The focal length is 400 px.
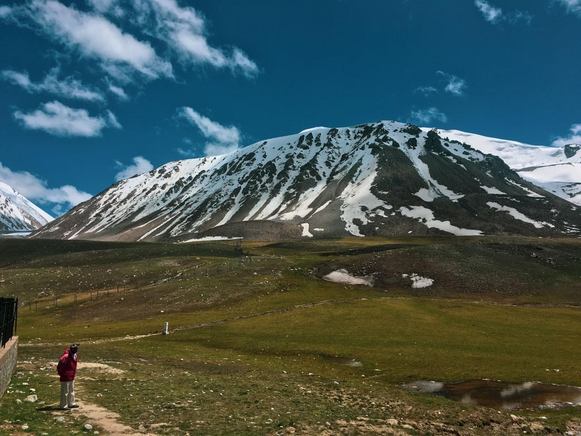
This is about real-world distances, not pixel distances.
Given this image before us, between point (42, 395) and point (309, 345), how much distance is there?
26693mm

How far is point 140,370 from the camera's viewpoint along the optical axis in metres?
26.5

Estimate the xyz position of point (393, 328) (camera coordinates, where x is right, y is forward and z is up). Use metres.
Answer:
(12.55, 48.84, -13.49)

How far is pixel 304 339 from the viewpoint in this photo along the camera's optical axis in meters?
44.1

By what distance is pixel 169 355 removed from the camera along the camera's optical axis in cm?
3447

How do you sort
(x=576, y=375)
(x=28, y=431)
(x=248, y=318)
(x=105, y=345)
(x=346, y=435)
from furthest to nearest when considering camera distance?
(x=248, y=318)
(x=105, y=345)
(x=576, y=375)
(x=346, y=435)
(x=28, y=431)

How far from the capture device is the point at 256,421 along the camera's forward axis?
17000mm

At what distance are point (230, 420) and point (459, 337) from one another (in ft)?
114

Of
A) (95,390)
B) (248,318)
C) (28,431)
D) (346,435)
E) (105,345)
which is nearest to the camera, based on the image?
(28,431)

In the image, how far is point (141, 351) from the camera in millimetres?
35844

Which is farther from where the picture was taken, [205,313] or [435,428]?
[205,313]

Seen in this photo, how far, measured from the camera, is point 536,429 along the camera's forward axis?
64.8 ft

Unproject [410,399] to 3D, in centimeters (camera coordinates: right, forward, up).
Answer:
(703, 2344, -1064)

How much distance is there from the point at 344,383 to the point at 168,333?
28291mm

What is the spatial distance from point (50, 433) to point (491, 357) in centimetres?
3458

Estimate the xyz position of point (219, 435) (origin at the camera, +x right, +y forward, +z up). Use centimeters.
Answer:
(-265, 1486, -806)

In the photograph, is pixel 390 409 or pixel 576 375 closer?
pixel 390 409

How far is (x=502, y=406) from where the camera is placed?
927 inches

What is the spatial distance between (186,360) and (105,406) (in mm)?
14950

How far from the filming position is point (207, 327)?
51.8m

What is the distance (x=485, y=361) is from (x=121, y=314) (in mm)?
51804

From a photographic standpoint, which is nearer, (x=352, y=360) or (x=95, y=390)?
(x=95, y=390)

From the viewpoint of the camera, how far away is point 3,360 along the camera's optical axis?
17.1 m
